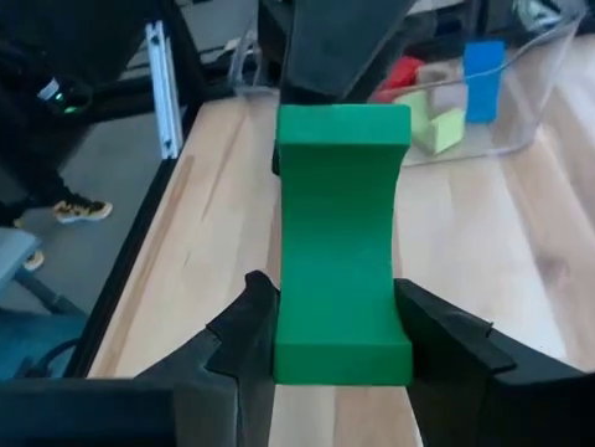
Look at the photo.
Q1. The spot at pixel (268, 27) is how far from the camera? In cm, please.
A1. Estimated at 15.5 centimetres.

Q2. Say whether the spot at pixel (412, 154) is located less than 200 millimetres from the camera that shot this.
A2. No.

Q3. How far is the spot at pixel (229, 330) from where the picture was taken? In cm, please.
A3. Roughly 7.3 centimetres from the viewpoint.

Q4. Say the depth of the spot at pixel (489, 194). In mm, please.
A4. 315 millimetres.

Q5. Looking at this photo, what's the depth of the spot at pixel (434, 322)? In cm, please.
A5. Close to 7.7 centimetres.

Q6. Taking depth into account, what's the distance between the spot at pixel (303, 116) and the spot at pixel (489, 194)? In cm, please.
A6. I get 27.1 centimetres.

